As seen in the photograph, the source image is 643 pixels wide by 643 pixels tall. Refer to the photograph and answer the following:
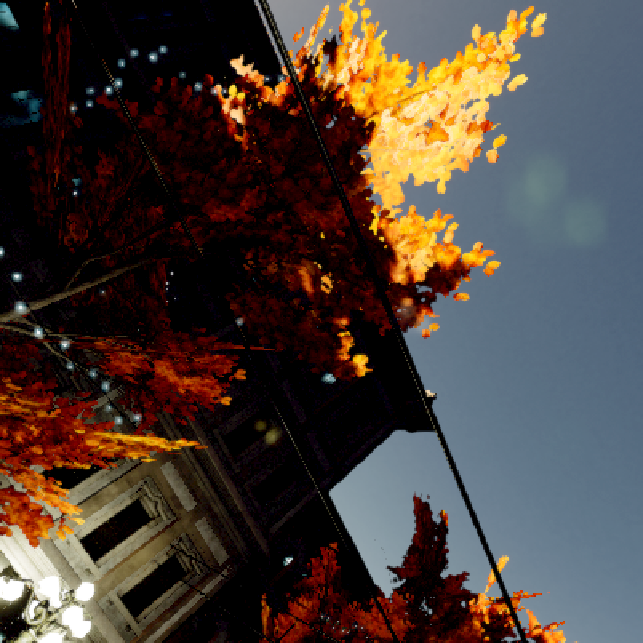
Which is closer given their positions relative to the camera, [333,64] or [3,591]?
[3,591]

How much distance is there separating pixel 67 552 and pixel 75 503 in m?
1.00

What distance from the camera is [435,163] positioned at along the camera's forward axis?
6.28m

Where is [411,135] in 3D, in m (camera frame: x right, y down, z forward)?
(1.10, -2.22, 6.51)

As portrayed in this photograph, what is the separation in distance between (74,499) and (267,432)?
15.7ft

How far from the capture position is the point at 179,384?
7.24 meters

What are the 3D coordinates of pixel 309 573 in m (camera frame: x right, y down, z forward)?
(-0.34, 7.13, 13.71)

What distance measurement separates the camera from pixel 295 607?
9076 millimetres

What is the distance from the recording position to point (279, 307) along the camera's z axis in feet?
26.3

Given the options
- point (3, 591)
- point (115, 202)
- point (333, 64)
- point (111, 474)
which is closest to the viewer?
point (3, 591)

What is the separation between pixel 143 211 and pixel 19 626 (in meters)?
8.24

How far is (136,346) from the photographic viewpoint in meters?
6.89

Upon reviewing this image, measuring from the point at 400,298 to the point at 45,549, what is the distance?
822cm

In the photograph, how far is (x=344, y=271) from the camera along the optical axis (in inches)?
293

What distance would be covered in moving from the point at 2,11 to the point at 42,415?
9592mm

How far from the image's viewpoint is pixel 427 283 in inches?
282

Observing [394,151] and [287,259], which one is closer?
[394,151]

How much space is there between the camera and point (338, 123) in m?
6.63

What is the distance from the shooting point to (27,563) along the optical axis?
9367 mm

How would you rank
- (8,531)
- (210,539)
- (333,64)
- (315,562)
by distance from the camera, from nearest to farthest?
(8,531)
(333,64)
(315,562)
(210,539)

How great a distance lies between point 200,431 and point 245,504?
7.32ft

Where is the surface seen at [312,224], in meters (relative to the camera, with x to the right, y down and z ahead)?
(-0.11, -1.19, 6.70)

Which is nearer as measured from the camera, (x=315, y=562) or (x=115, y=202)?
(x=115, y=202)
